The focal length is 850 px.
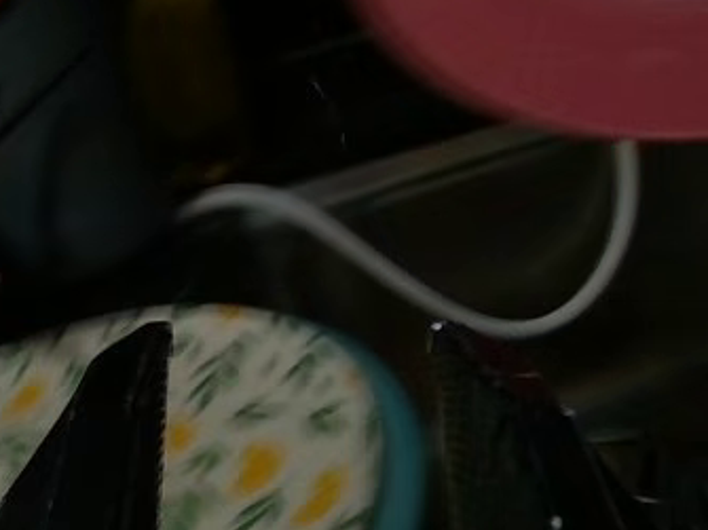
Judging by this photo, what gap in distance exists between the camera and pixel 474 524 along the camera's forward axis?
94 millimetres

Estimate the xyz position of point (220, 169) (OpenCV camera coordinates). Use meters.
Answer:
(-0.093, -0.065, 0.577)

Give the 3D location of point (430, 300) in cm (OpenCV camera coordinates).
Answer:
(4.6, 2.3, 54.2)

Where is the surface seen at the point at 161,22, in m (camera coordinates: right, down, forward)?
(-0.129, -0.163, 0.555)

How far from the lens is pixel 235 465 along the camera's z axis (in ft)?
0.756

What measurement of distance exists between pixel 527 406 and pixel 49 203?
37.4 centimetres

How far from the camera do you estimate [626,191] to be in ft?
1.921

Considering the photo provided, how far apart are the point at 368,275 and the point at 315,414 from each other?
30.4 cm

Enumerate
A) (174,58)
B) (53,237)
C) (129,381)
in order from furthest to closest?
(174,58) > (53,237) > (129,381)

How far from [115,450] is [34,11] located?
0.369 m

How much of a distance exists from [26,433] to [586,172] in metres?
0.428

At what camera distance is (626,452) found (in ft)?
1.897

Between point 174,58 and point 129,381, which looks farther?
point 174,58

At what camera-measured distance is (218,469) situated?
23.1 centimetres

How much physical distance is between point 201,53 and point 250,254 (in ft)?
0.560

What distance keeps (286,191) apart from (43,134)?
7.42 inches

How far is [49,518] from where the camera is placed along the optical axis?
0.233ft

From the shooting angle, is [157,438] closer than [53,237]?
Yes

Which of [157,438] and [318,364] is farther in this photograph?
[318,364]

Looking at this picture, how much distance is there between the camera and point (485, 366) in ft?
0.314

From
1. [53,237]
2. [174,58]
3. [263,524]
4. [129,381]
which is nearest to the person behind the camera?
[129,381]

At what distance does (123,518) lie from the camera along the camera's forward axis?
0.073 metres

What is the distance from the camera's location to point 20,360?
12.24 inches
